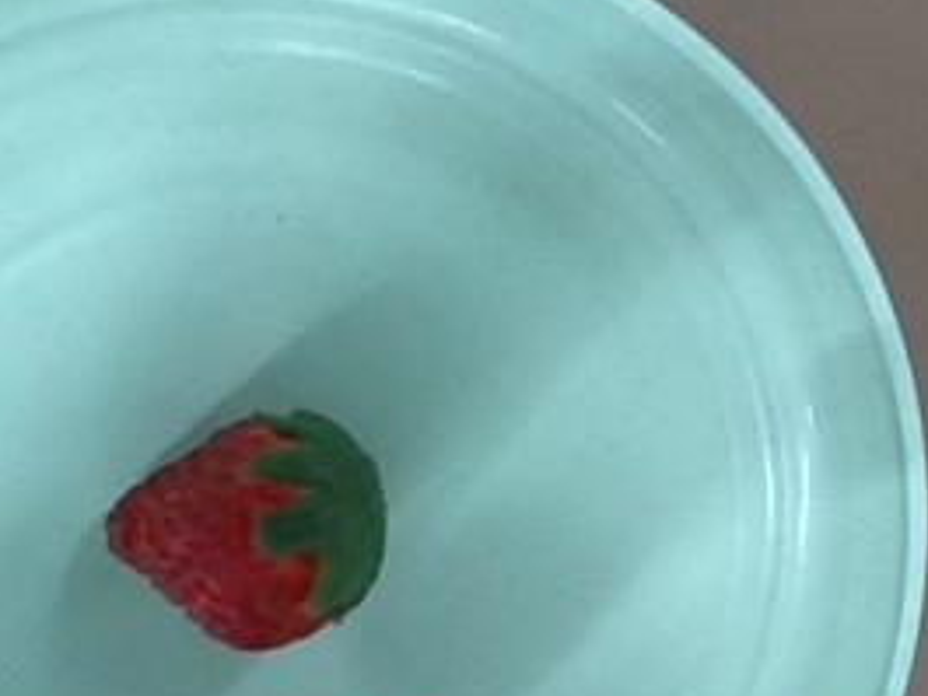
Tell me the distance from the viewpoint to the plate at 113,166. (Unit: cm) 18.3 centimeters
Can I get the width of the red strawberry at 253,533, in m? 0.032 meters
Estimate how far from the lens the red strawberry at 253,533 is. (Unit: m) 0.173 meters
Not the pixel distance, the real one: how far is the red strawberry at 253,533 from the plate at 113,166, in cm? 5.4 centimeters
